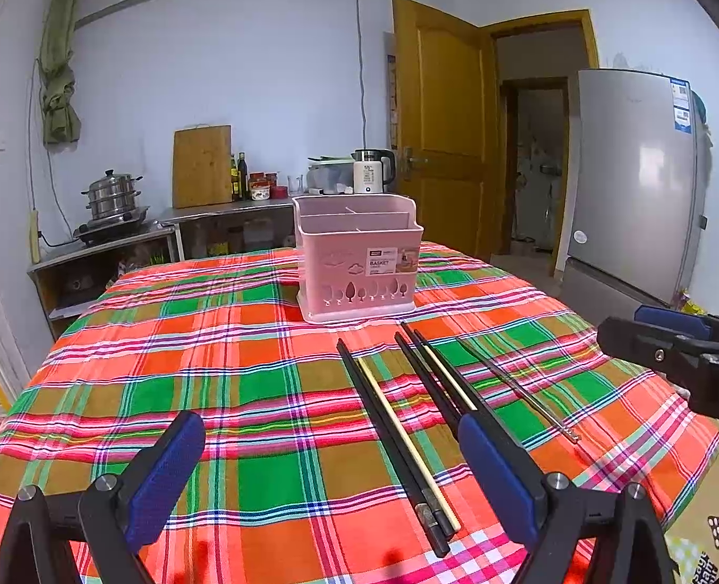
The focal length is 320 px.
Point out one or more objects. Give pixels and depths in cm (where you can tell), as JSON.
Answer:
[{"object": "pink utensil basket", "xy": [356, 259], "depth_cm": 37.0}, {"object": "fridge", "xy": [636, 174]}, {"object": "table", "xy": [179, 374], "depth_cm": 27.4}]

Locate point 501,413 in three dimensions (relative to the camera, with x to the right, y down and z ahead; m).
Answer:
(0.123, 0.100, 0.243)

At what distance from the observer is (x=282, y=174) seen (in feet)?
5.687

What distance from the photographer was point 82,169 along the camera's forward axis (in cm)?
117.2

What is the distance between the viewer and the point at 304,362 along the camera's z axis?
0.307 metres

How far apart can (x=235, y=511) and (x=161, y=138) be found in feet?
6.004

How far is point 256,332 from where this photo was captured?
13.90 inches

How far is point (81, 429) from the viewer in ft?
0.612

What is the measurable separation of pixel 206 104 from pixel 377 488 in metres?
1.880

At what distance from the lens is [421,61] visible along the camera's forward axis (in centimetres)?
146.8

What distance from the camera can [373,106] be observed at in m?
1.811

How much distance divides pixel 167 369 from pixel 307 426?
16.5 cm

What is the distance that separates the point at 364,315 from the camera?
39.9 centimetres

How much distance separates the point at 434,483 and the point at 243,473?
128mm

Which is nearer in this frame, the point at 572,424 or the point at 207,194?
the point at 572,424

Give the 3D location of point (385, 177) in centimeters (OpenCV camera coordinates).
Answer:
(13.7, -57.4, 155.1)

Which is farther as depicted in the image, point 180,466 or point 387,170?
point 387,170

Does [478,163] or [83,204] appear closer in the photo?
[83,204]
